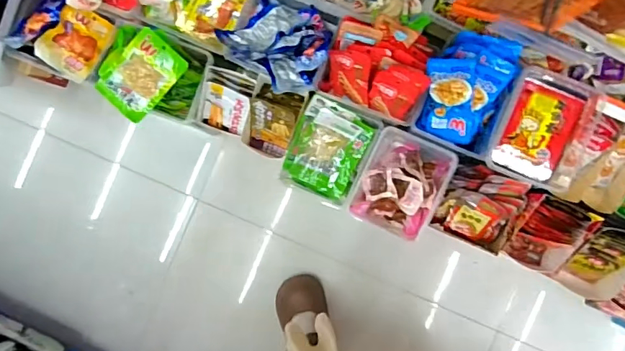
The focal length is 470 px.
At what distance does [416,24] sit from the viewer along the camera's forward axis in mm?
840

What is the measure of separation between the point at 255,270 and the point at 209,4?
0.63 meters

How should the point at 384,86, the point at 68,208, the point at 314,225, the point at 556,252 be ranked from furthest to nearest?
the point at 68,208 → the point at 314,225 → the point at 556,252 → the point at 384,86

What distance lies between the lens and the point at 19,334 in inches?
40.25

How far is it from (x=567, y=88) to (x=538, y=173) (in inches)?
6.63

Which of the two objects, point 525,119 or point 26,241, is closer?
point 525,119

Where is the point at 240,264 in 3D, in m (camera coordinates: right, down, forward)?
(-0.183, 0.224, 1.182)

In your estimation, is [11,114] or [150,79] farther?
[11,114]

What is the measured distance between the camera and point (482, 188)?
2.912 ft

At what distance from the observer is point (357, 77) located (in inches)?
32.90

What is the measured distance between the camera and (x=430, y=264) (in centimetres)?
117.6

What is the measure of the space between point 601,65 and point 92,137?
1276 millimetres

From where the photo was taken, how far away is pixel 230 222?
120.9 centimetres

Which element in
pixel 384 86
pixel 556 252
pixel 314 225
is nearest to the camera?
pixel 384 86

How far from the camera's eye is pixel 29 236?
1257 millimetres

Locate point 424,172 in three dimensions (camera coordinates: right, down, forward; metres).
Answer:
(0.230, -0.007, 0.964)

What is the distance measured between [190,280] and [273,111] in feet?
1.77

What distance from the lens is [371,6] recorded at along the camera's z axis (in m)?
0.88

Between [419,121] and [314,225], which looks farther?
[314,225]

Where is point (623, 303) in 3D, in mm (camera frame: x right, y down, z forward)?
(626, 259, 944)

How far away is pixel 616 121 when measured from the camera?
82.1 centimetres

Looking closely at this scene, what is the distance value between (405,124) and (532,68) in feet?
0.78

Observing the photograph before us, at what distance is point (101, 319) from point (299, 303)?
0.52 meters
